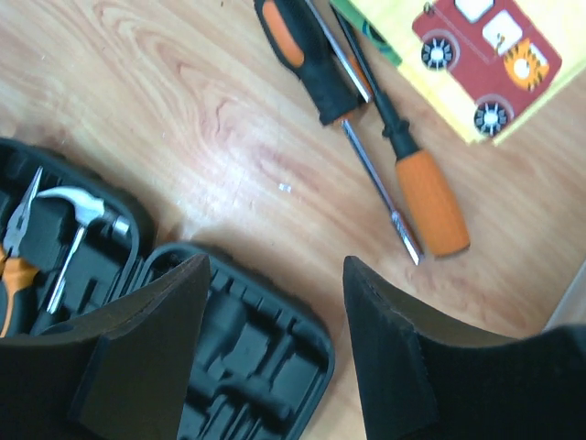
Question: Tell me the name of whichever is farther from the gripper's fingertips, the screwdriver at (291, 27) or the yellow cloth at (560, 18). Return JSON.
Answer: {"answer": "yellow cloth"}

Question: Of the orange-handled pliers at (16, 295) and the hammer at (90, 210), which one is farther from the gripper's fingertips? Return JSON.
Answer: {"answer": "orange-handled pliers"}

